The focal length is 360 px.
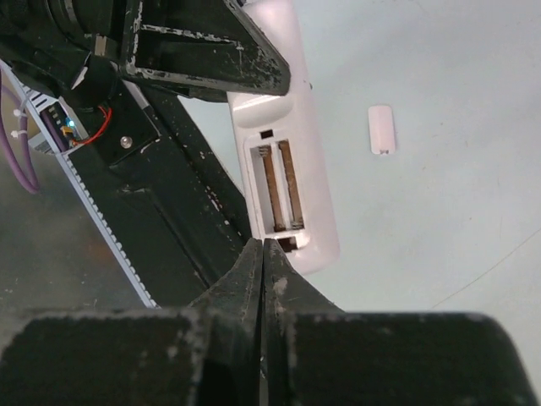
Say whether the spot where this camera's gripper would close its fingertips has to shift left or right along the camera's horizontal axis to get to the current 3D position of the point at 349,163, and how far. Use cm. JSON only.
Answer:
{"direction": "right", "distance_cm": 9.4}

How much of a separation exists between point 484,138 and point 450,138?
1.53 inches

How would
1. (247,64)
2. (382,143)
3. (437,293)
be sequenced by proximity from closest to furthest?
(247,64) → (437,293) → (382,143)

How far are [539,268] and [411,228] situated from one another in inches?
5.53

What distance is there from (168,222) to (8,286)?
20.0 cm

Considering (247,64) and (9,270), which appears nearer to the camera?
(247,64)

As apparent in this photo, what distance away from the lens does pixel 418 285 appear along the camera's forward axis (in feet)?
1.293

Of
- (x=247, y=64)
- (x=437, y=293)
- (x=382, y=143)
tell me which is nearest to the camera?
(x=247, y=64)

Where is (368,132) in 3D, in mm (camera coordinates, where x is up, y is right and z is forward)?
(82, 114, 425)

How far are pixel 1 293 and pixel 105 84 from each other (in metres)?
0.270

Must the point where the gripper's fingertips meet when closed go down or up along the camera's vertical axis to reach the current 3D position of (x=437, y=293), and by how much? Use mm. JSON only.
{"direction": "down", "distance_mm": 80}

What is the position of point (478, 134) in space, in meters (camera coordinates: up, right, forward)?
(0.079, 0.239, 0.418)

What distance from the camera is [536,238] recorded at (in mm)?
396

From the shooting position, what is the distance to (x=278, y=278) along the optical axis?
9.9 cm

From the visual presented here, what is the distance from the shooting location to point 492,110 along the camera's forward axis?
422 millimetres

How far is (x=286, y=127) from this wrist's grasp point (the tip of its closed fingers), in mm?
65

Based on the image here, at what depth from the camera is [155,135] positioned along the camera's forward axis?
1.409ft

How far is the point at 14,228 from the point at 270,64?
0.408 m

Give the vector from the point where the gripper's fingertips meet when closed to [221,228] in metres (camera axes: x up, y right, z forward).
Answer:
(-0.011, -0.052, 0.263)

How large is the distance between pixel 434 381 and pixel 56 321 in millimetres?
34

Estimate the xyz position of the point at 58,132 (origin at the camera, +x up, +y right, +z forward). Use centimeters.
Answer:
(8.8, -26.4, 44.6)

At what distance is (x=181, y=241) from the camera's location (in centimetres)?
41.2

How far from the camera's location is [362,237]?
1.330 ft

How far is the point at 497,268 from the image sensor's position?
39.3 cm

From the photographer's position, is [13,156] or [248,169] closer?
[248,169]

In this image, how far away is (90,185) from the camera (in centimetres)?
42.7
